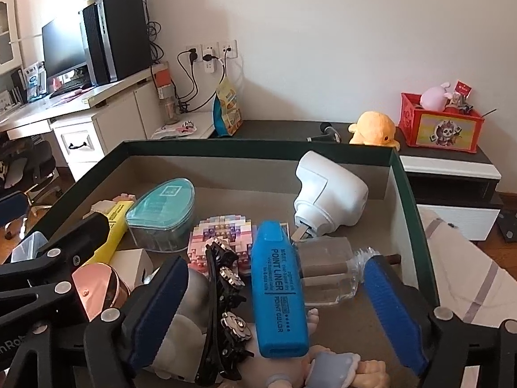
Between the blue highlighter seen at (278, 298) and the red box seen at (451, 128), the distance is 107.0 centimeters.
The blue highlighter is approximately 2.4 centimeters in width.
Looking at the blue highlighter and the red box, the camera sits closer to the blue highlighter.
